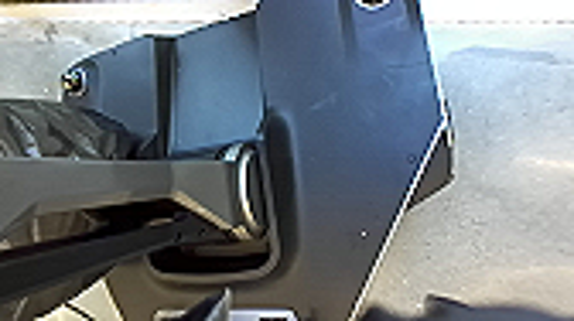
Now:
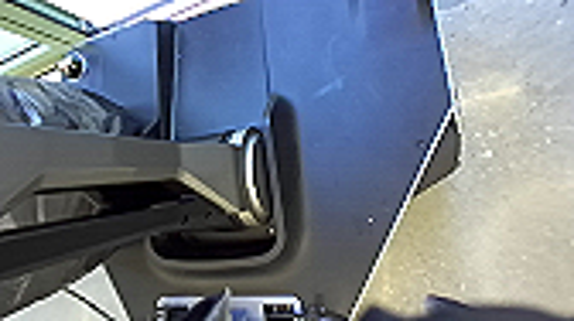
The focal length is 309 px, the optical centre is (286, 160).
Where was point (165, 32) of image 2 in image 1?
[163, 48]
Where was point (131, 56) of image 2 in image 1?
[132, 70]
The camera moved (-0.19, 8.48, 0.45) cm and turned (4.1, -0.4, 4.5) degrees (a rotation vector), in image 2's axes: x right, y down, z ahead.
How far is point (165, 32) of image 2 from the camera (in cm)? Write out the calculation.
Same point in image 1: (163, 48)
Lens distortion: small
Corrected for the turn = (163, 48) rotated by (-4.1, 0.4, -4.5) degrees = (161, 82)
Shift in y = 82 - 32 = 50 px
Pixels from centre = 82 - 160 = -78 px
Depth = (focal length × move down - pixels from centre × move ahead) / shift = (309 × 8.48 - (-78) × 0.45) / 50 = (2620.32 - (-35.1)) / 50 = 2655.42 / 50 = 53.1 cm
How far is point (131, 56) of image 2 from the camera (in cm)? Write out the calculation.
Same point in image 1: (132, 70)
Lens distortion: small
Corrected for the turn = (132, 70) rotated by (-4.1, 0.4, -4.5) degrees = (132, 106)
Shift in y = 106 - 56 = 50 px
Pixels from centre = 106 - 160 = -54 px
Depth = (focal length × move down - pixels from centre × move ahead) / shift = (309 × 8.48 - (-54) × 0.45) / 50 = (2620.32 - (-24.3)) / 50 = 2644.62 / 50 = 52.9 cm
